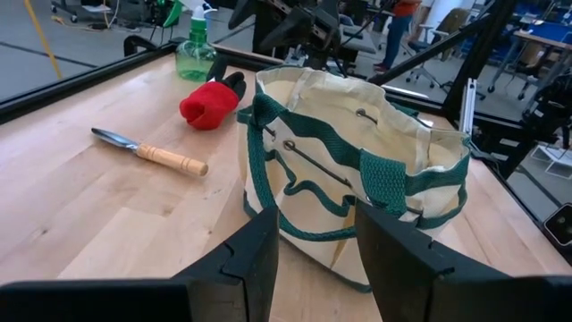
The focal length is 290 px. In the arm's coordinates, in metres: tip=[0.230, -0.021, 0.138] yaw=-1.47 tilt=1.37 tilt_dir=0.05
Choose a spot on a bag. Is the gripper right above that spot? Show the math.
Bag: pixel (358, 170)
Spot straight below the gripper: below the picture
Offset right in the picture ≈ 0.026 m
Offset up in the picture ≈ 0.040 m
Picture right, in the arm's axes = (cos(yaw), sin(yaw)) = (cos(-1.47), sin(-1.47)) = (0.101, -0.995)
Picture up, in the arm's axes = (-sin(yaw), cos(yaw)) = (0.995, 0.101)
Move = offset right * picture right + offset up * picture up = 0.026 * (0.101, -0.995) + 0.040 * (0.995, 0.101) = (0.042, -0.022) m
Goal = tip + move = (0.230, -0.021) + (0.042, -0.022) = (0.272, -0.043) m
Length of the move = sqrt(0.042^2 + (-0.022)^2) = 0.047 m
Lined up (within 0.02 m)? 0.047 >= 0.02, so no
